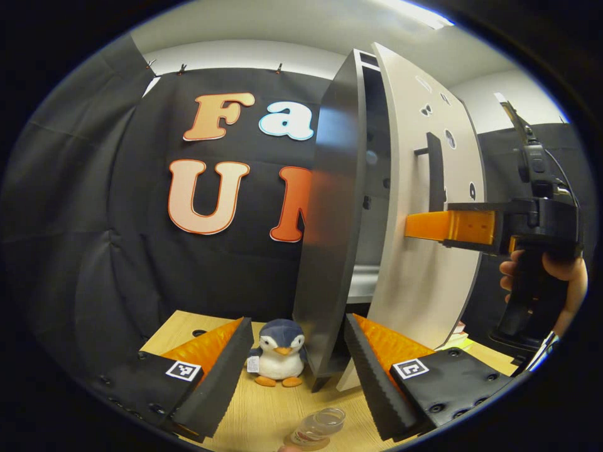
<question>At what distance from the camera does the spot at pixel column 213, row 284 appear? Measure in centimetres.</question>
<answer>67.6 cm</answer>
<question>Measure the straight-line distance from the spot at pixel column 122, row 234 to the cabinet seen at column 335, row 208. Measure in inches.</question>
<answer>31.4 in</answer>
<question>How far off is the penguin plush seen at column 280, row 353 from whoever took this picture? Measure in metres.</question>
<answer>0.327 m</answer>
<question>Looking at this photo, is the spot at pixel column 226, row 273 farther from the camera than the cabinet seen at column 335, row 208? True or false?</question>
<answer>True</answer>
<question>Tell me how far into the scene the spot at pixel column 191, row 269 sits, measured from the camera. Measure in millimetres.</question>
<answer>665 mm</answer>
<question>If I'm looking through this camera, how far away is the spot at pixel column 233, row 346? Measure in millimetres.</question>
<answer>95 mm</answer>
